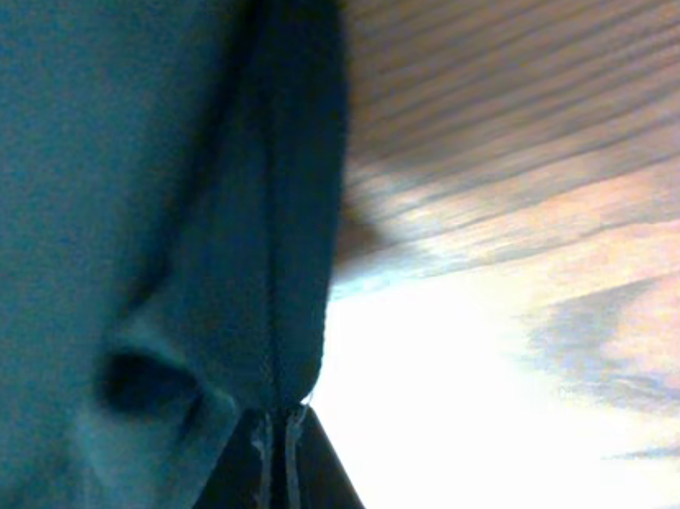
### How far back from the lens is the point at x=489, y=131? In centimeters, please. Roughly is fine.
About 15 centimeters from the camera.

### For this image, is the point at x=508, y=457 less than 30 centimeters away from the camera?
Yes.

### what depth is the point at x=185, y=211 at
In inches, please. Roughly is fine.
Estimated at 6 inches.

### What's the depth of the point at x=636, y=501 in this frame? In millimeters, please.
175 millimeters or so.

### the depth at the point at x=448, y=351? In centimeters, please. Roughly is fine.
The camera is 17 centimeters from the point at x=448, y=351.

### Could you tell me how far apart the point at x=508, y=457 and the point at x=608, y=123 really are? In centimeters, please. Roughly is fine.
They're about 10 centimeters apart.

